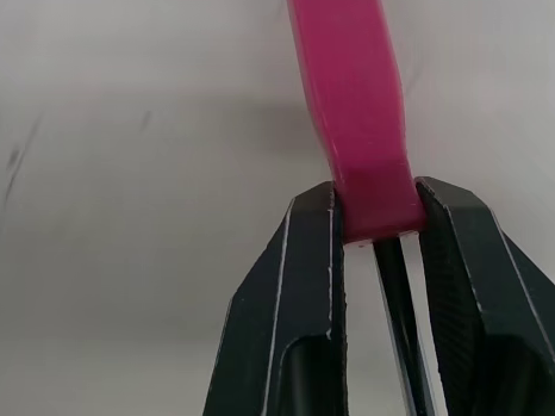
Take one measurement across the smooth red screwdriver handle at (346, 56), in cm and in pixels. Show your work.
Physical size ≈ 1.9 cm
Edges: (301, 67), (391, 47)
Size in the image = √((391 - 301)² + (67 - 47)²) = 92 px
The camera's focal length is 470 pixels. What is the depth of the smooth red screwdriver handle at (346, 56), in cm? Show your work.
Depth = focal length × physical size / size in the image = 470 × 1.9 / 92 = 9.7 cm
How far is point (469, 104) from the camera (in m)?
0.132
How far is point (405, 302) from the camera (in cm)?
8.7
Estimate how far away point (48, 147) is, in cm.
13.3
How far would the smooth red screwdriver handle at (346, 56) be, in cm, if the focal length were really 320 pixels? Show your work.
Depth = focal length × physical size / size in the image = 320 × 1.9 / 92 = 6.6 cm
